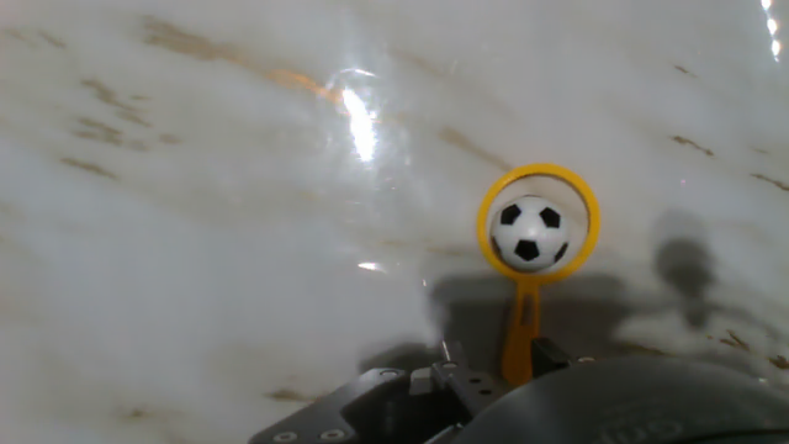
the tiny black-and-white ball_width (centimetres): 3.4
